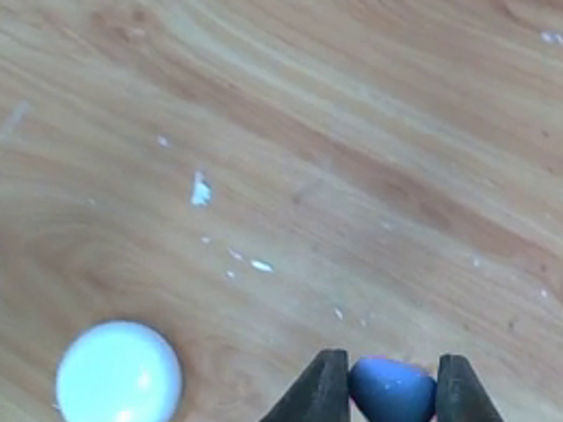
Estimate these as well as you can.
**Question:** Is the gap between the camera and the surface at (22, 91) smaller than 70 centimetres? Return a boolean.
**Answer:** True

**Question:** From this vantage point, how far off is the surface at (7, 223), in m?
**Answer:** About 0.390 metres.

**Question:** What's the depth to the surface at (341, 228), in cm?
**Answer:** About 34.8 centimetres.

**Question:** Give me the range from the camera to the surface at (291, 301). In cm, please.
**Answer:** About 34.8 centimetres.

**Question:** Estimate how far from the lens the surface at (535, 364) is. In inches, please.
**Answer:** About 12.4 inches.

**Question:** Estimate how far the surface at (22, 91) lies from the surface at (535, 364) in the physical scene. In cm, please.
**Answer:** About 25.3 centimetres.

